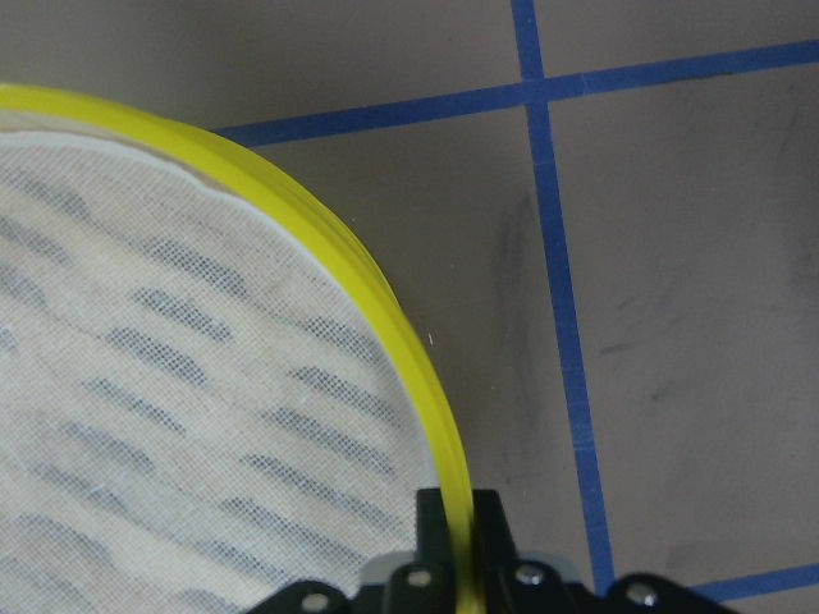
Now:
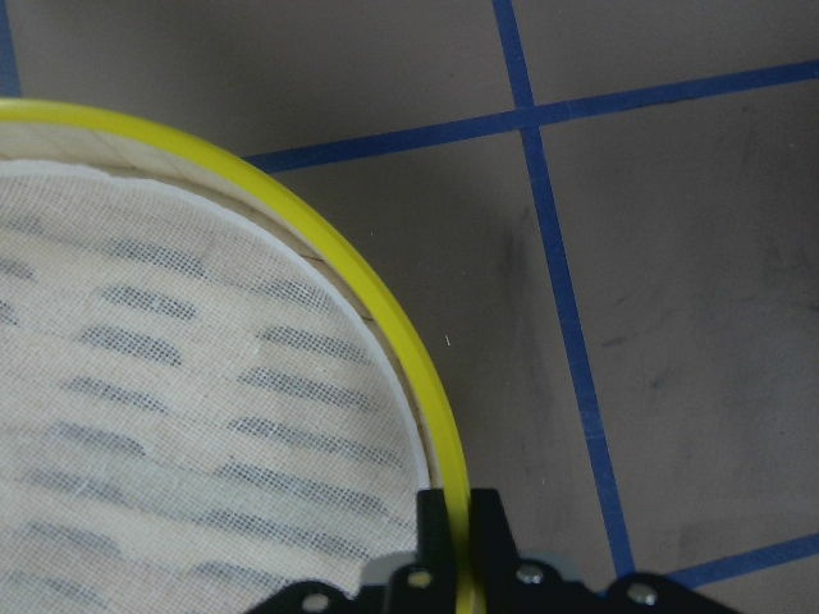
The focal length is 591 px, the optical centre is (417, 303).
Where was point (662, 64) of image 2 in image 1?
[697, 32]
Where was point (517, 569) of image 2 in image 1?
on the gripper
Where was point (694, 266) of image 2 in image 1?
[712, 269]
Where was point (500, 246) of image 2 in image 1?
[495, 237]
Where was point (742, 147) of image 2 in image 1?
[783, 134]
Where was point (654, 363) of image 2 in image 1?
[657, 374]
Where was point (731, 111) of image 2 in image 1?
[774, 91]
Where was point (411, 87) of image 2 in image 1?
[404, 52]
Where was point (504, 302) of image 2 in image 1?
[495, 300]
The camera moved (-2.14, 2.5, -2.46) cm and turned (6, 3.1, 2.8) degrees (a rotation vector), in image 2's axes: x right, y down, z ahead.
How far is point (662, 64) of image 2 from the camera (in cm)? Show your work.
In image 1: (697, 32)
Lens distortion: small
Without the rotation = (697, 32) rotated by (-6, -3.1, -2.8) degrees = (637, 97)
Shift in y = 97 - 64 = 33 px
Pixels from centre = 97 - 303 = -206 px
Depth = (focal length * move down - pixels from centre * move ahead) / shift = (591 * 2.5 - (-206) * (-2.46)) / 33 = (1477.5 - 506.76) / 33 = 970.74 / 33 = 29.4 cm
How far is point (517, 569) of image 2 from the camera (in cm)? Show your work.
In image 1: it moves with the camera, so can't triangulate
Depth: about 11.5 cm
